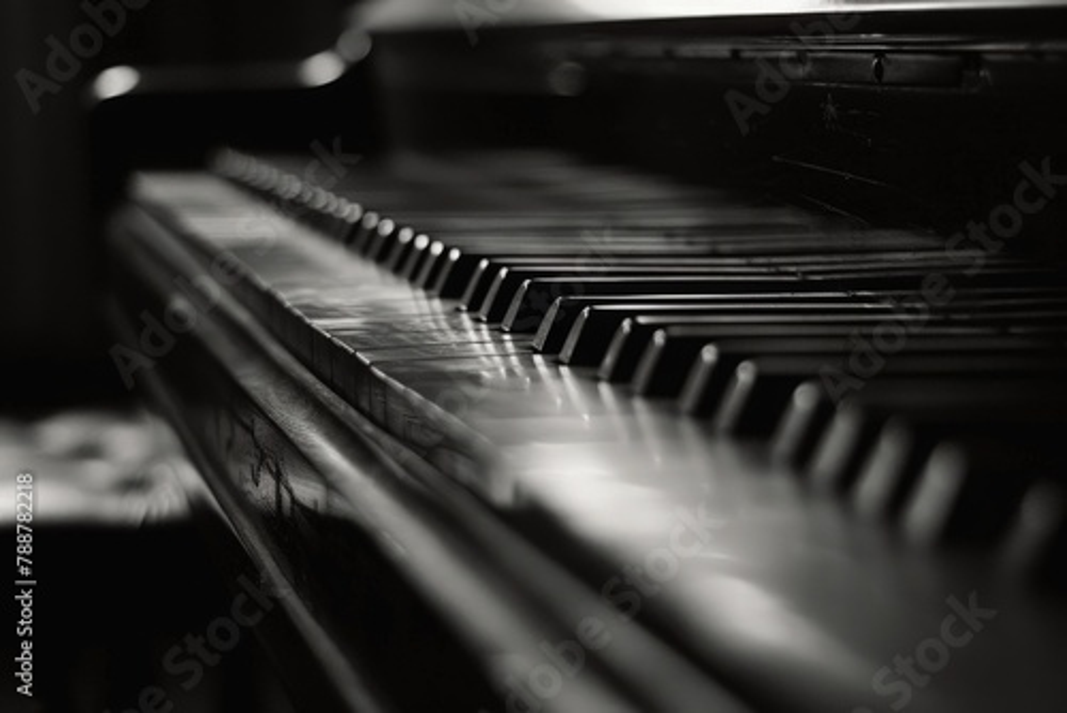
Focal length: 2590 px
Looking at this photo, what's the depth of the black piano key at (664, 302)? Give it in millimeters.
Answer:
Roughly 513 millimeters from the viewpoint.
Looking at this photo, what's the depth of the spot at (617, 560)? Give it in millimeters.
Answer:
Roughly 385 millimeters from the viewpoint.
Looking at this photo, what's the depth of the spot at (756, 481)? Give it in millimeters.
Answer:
Roughly 402 millimeters from the viewpoint.
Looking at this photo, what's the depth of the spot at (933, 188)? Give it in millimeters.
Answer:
Roughly 536 millimeters from the viewpoint.
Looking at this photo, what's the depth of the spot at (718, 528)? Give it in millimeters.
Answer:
Roughly 386 millimeters from the viewpoint.
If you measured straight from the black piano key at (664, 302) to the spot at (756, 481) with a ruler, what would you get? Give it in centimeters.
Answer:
Roughly 11.5 centimeters in a straight line.
